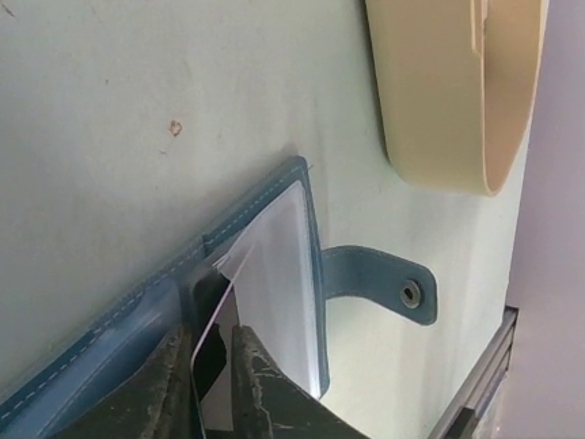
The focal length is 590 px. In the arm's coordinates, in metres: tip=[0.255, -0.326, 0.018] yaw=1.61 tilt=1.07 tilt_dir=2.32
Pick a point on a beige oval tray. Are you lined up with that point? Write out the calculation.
Beige oval tray: at (455, 60)
Going straight down, the gripper lands at: (171, 325)
Gap right in the picture ≈ 0.106 m
Gap up in the picture ≈ 0.071 m
Picture right, in the arm's axes = (cos(yaw), sin(yaw)) = (cos(1.61), sin(1.61)) = (-0.039, 0.999)
Picture up, in the arm's axes = (-sin(yaw), cos(yaw)) = (-0.999, -0.039)
Move = gap right * picture right + gap up * picture up = 0.106 * (-0.039, 0.999) + 0.071 * (-0.999, -0.039) = (-0.075, 0.103) m
Target = tip + move = (0.255, -0.326) + (-0.075, 0.103) = (0.180, -0.223) m
Length of the move = sqrt((-0.075)^2 + 0.103^2) = 0.127 m
Lined up (within 0.02 m)? 0.127 >= 0.02, so no
